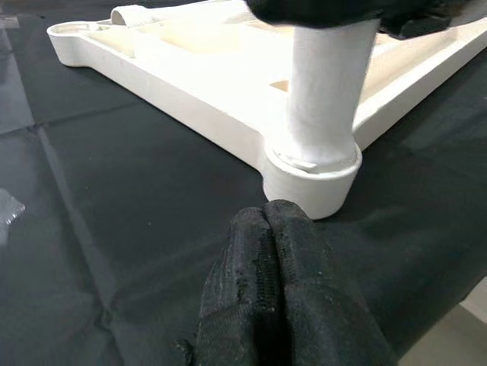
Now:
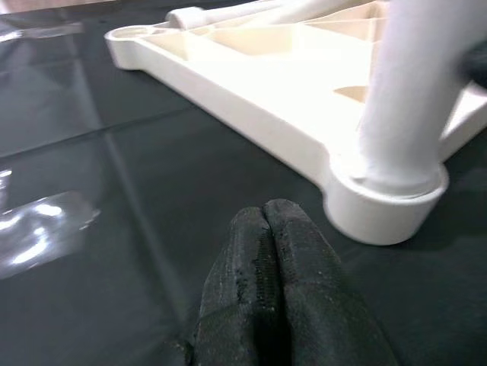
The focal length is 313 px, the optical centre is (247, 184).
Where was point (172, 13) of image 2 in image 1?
[116, 10]
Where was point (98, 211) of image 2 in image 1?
[23, 207]
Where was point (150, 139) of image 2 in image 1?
[88, 133]
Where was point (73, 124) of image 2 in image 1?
[2, 120]
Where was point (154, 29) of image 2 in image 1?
[97, 25]
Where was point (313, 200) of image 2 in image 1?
[252, 186]
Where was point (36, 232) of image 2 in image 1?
out of view
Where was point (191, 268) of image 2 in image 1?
[123, 258]
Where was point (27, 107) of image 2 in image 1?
out of view
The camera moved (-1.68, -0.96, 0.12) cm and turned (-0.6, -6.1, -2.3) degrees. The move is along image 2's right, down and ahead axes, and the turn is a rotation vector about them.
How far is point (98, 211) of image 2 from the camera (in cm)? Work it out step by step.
Match in image 1: (23, 207)
Lens distortion: small
Without the rotation = (23, 207) rotated by (0.6, 6.1, 2.3) degrees = (69, 195)
Parallax in x = 69 - 98 = -29 px
Pixels from centre = 69 - 247 = -178 px
Depth = (focal length * move right - pixels from centre * move ahead) / parallax = (313 * (-1.68) - (-178) * 0.12) / (-29) = (-525.84 - (-21.36)) / (-29) = -504.48 / (-29) = 17.4 cm
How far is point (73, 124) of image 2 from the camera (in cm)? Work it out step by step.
Match in image 1: (2, 120)
Lens distortion: small
Without the rotation = (2, 120) rotated by (0.6, 6.1, 2.3) degrees = (54, 113)
Parallax in x = 54 - 73 = -19 px
Pixels from centre = 54 - 247 = -193 px
Depth = (focal length * move right - pixels from centre * move ahead) / parallax = (313 * (-1.68) - (-193) * 0.12) / (-19) = (-525.84 - (-23.16)) / (-19) = -502.68 / (-19) = 26.5 cm
